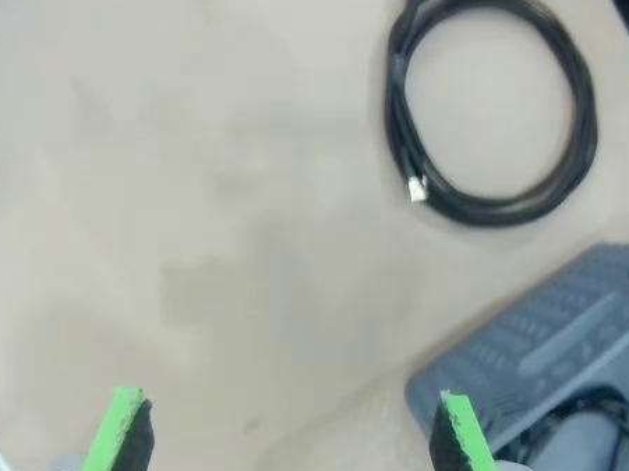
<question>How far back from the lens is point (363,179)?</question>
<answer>Approximately 32.1 cm.</answer>
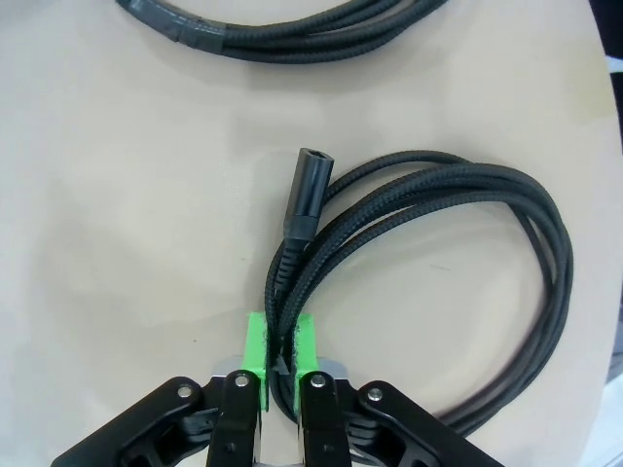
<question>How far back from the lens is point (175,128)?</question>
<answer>Approximately 13.0 cm.</answer>
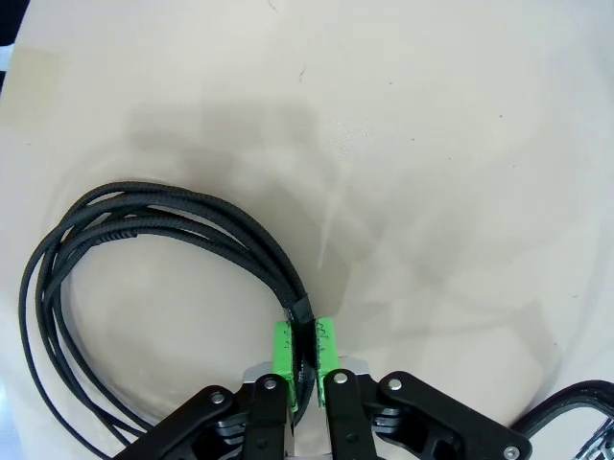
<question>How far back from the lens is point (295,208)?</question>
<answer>Approximately 15.2 cm.</answer>
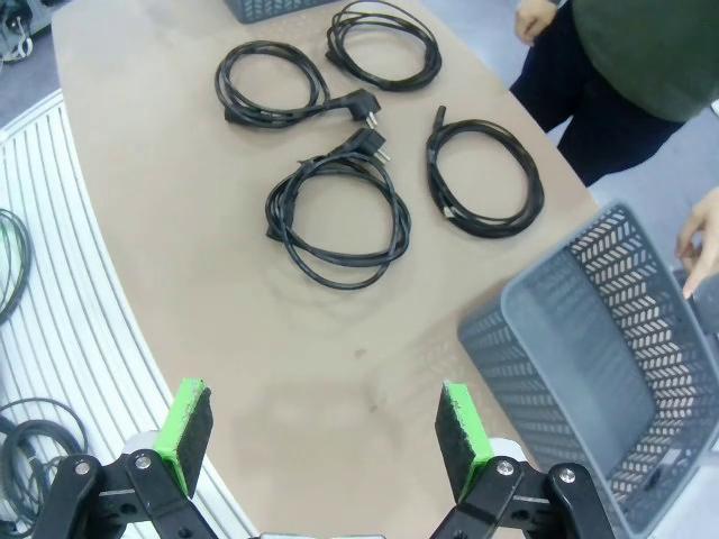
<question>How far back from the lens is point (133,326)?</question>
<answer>Approximately 52.3 cm.</answer>
